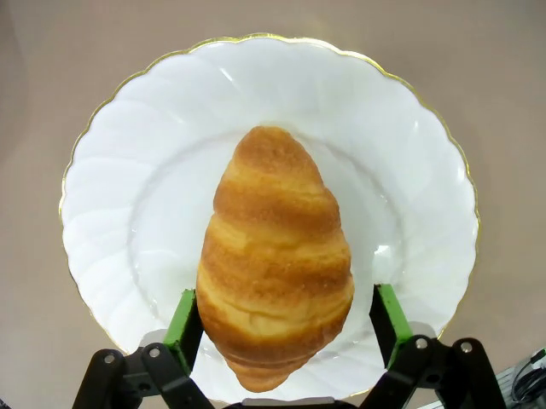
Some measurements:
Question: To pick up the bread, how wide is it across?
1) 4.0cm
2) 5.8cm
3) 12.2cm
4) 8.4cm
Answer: 2) 5.8cm

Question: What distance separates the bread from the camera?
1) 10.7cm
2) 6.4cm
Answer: 1) 10.7cm

